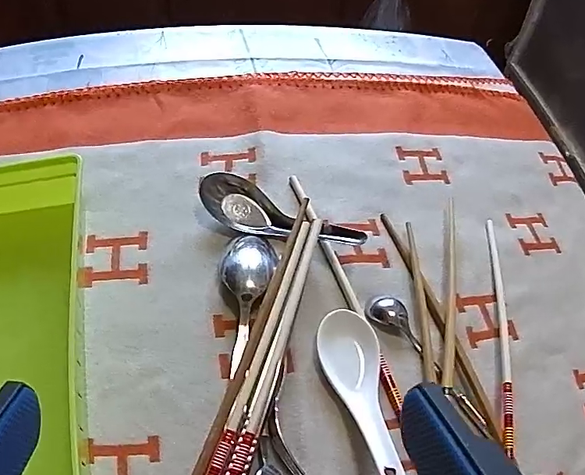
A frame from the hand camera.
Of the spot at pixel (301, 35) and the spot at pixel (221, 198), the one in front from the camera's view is the spot at pixel (221, 198).
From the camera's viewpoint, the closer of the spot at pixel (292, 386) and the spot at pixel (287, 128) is the spot at pixel (292, 386).
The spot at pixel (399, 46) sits 55.2 centimeters from the camera.
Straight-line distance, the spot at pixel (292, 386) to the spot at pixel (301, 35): 41.6 centimeters.
